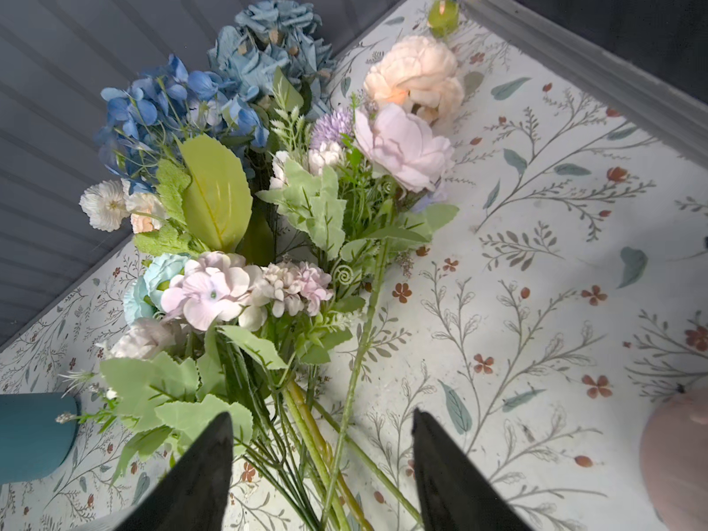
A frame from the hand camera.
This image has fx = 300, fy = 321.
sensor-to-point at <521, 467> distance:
203 mm
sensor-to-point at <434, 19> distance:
267 mm
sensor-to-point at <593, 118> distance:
256 mm
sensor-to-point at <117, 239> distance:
520 mm
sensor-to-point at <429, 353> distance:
245 mm
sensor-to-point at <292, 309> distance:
198 mm
